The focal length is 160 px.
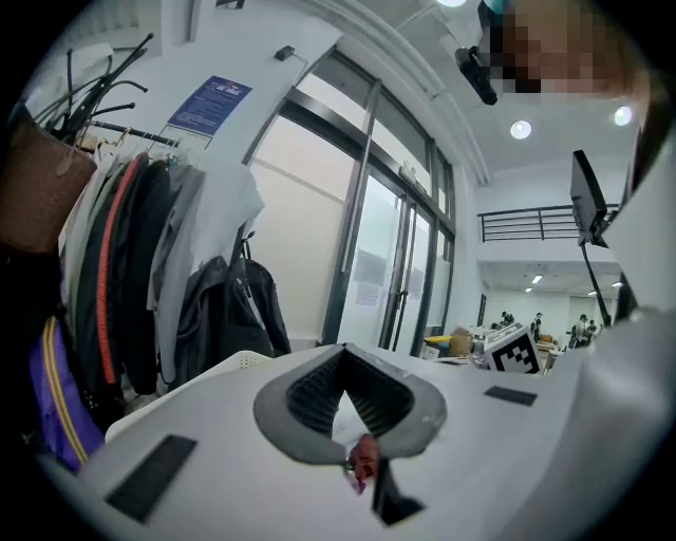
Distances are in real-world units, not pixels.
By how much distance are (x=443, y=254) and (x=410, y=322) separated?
1.589 metres

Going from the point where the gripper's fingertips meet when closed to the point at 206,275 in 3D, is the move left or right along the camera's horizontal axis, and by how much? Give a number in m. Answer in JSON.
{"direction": "left", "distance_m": 0.461}

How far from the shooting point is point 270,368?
0.073 meters

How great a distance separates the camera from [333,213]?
135.6cm

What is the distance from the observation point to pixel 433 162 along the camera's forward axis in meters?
2.558

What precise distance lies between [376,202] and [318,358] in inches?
69.58

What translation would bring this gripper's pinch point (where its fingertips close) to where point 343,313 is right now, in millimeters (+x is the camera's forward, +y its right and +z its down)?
(1294, 17, 361)

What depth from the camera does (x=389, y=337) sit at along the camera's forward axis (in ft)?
5.633

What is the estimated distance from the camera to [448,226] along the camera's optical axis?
8.682ft

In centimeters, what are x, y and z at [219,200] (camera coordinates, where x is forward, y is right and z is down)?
(48.5, -45.4, -25.1)

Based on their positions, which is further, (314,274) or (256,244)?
(314,274)

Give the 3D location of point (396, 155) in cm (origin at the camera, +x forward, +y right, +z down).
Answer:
(187.9, 76.8, -154.4)

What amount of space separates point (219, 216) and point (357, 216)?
115.1cm

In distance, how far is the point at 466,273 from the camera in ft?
8.615

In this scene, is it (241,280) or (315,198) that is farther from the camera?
(315,198)

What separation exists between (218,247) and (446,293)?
343.0 centimetres

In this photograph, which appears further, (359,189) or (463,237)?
(463,237)

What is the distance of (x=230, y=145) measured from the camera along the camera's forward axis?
0.597m

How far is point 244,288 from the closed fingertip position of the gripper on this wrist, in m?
0.461

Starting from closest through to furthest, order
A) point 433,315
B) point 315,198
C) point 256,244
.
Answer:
1. point 256,244
2. point 315,198
3. point 433,315

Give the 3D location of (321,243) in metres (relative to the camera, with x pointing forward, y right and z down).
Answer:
(1.292, -0.159, -0.196)

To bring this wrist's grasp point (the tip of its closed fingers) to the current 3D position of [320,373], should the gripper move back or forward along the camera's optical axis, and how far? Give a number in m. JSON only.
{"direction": "back", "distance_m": 0.032}

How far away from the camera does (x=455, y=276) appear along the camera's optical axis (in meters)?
2.751

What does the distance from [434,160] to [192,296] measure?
3.885 metres

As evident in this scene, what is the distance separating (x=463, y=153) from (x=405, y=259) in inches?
142.59

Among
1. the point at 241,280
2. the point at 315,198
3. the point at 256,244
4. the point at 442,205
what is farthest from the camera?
the point at 442,205

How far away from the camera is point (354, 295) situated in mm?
1466
